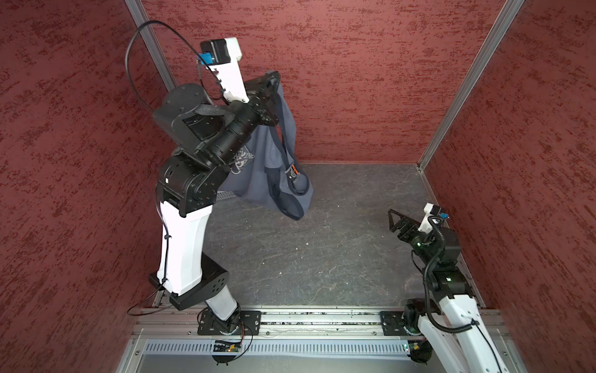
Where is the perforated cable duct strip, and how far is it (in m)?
(152, 347), 0.708 m
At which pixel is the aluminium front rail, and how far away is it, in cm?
(146, 324), 75.5 cm
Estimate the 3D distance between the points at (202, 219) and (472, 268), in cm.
104.9
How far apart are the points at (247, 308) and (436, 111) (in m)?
1.145
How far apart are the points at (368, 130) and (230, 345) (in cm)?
102.9
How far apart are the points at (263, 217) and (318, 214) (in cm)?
25.0
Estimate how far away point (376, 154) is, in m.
1.228
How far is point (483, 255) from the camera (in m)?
0.855
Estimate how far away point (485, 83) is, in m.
0.855
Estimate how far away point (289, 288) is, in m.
0.827
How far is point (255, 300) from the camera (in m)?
0.802
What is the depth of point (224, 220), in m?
1.004
